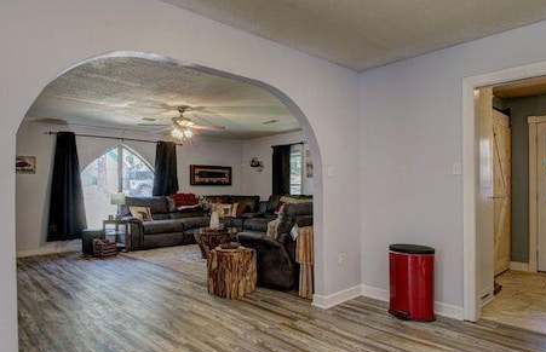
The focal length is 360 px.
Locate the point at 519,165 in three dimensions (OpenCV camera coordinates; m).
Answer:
(3.53, -0.15, 5.25)

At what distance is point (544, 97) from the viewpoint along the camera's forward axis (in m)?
5.06

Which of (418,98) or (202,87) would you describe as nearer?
(418,98)

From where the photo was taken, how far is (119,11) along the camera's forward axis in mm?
2379

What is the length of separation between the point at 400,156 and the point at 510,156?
2.54 metres

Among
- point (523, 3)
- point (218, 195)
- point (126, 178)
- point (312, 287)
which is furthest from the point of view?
point (218, 195)

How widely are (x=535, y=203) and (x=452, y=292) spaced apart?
268 cm

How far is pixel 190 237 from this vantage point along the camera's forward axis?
25.2 feet

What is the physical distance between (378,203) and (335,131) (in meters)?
0.93

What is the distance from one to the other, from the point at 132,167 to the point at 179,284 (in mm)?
4511

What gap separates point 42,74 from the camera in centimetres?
206

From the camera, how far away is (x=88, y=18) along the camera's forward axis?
225 centimetres

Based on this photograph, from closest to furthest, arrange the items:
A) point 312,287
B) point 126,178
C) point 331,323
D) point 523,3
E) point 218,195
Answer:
point 523,3 < point 331,323 < point 312,287 < point 126,178 < point 218,195

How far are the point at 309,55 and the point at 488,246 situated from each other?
272 cm

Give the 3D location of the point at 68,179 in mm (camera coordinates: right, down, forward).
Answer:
(-3877, 77, 6865)

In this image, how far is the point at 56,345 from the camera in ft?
9.04

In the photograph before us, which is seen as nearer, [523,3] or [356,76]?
[523,3]

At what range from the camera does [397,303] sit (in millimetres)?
3353

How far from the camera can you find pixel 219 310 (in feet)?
11.7

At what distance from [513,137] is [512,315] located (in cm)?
292

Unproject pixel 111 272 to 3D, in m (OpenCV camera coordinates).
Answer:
(-2.33, 1.41, 5.20)

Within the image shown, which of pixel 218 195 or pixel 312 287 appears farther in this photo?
pixel 218 195

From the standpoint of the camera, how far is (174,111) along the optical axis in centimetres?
608
